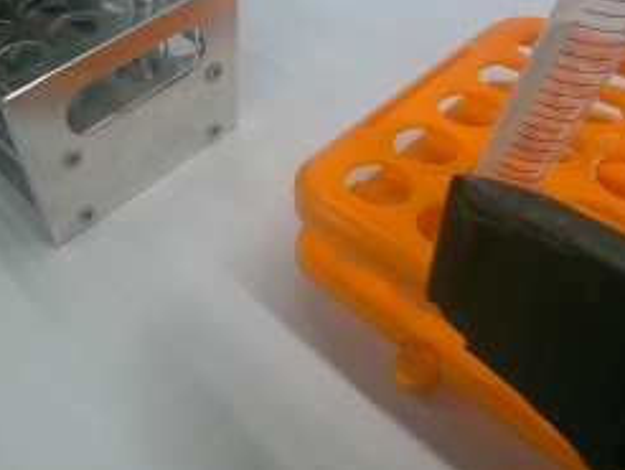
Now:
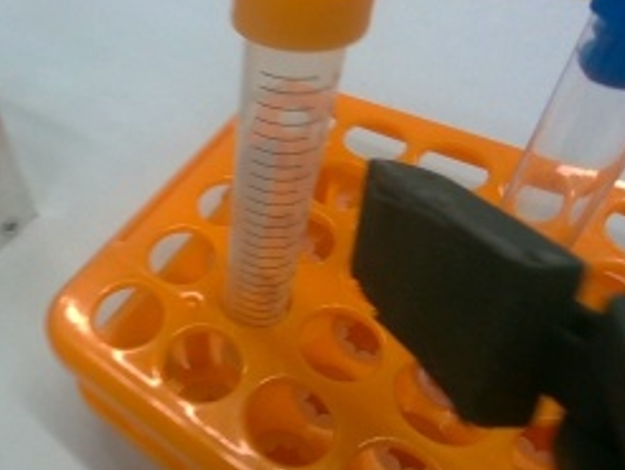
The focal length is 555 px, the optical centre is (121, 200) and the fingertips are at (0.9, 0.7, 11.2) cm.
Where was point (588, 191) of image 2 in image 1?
out of view
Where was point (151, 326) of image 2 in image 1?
[398, 195]
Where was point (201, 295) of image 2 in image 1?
[449, 174]
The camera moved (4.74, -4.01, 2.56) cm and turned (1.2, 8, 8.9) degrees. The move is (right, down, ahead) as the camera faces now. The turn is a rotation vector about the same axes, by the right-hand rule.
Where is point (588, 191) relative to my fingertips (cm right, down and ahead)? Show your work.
Match in image 1: out of view, so can't triangulate
Estimated depth ≈ 9.8 cm
Right of the camera = (x − centre x) × depth ÷ focal length = (588 − 121) × 9.8 ÷ 555 = 8.2 cm
Down from the camera = (y − centre y) × depth ÷ focal length = (191 − 200) × 9.8 ÷ 555 = -0.2 cm
Offset = (right, down, depth) − fingertips = (8.2, -0.2, 9.8) − (0.9, 0.7, 11.2) = (7.3, -0.9, -1.4) cm
Between the fingers? no
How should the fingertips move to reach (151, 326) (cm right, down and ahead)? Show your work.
Match in image 1: (398, 195)
Lens distortion: small
Corrected for the turn = (398, 195) rotated by (-1.2, -8, -8.9) degrees = (304, 172)
Shift in y = 172 − 326 = -154 px
Pixels from centre = 172 − 200 = -28 px
Depth = (focal length × move down − pixels from centre × move ahead) ÷ shift = (555 × (-4.01) − (-28) × 2.56) ÷ (-154) = (-2225.55 − (-71.68)) ÷ (-154) = -2153.87 ÷ (-154) = 14.0 cm
Right of the camera = (x − centre x) × depth ÷ focal length = (151 − 121) × 14.0 ÷ 555 = 0.8 cm
Down from the camera = (y − centre y) × depth ÷ focal length = (326 − 200) × 14.0 ÷ 555 = 3.2 cm
Offset = (right, down, depth) − fingertips = (0.8, 3.2, 14.0) − (0.9, 0.7, 11.2) = (-0.1, 2.5, 2.8) cm
Between the fingers? no
